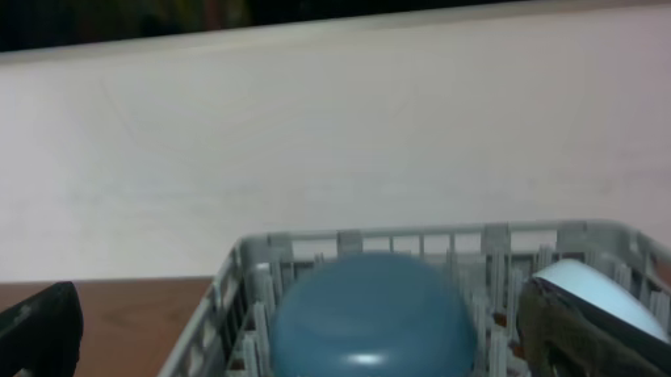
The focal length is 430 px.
**TCP to the light blue cup, side/vertical/depth components, in cm?**
6.1 centimeters to the right, 20.3 centimeters down, 20.3 centimeters forward

